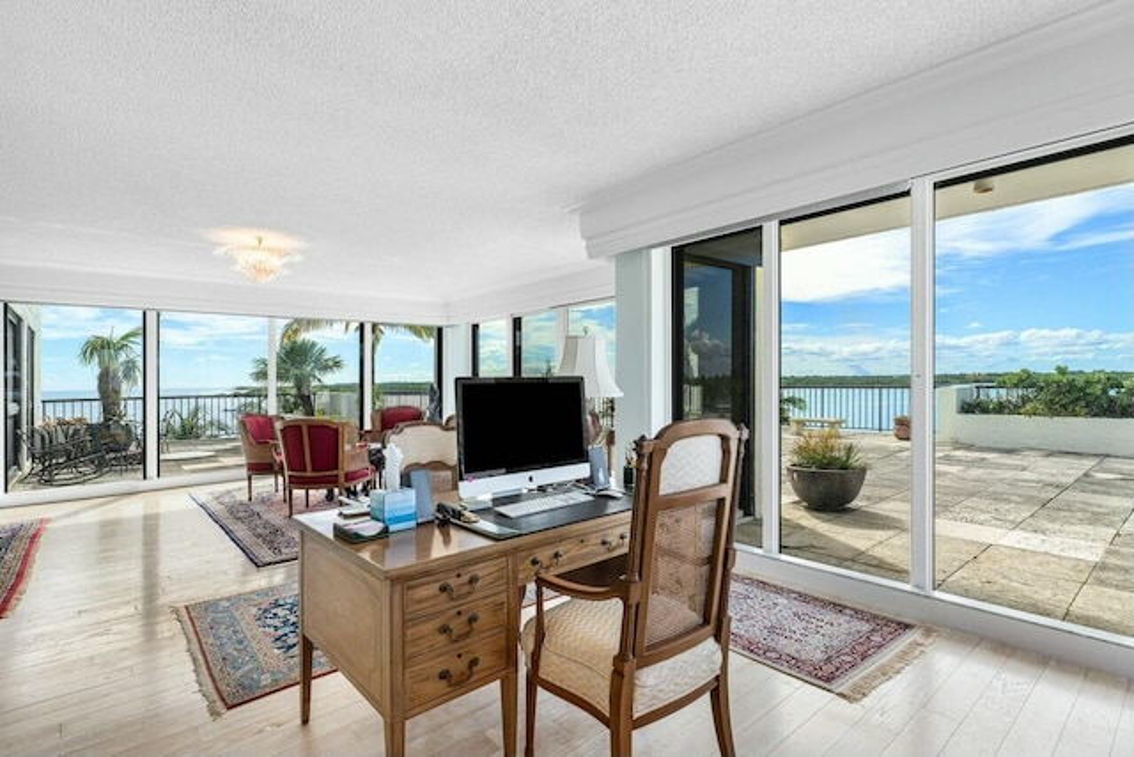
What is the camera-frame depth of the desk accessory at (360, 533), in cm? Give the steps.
Edge pixels: (333, 533), (388, 528)
Real size across the view ≈ 17.2 cm
Apparent size = sqrt((388 - 333)^2 + (533 - 528)^2) = 55 px
Focal length ≈ 570 px
Distance = focal length * real size / apparent size = 570 * 17.2 / 55 = 178.3 cm
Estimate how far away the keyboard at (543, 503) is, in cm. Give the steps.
Edge pixels: (499, 514), (589, 493)
Real size across the view ≈ 36.4 cm
Apparent size = sqrt((589 - 499)^2 + (514 - 493)^2) = 92 px
Distance = focal length * real size / apparent size = 570 * 36.4 / 92 = 225.5 cm
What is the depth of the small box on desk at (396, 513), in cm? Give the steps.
Edge pixels: (369, 510), (416, 510)
Real size across the view ≈ 16.0 cm
Apparent size = 416 - 369 = 47 px
Distance = focal length * real size / apparent size = 570 * 16.0 / 47 = 194.0 cm
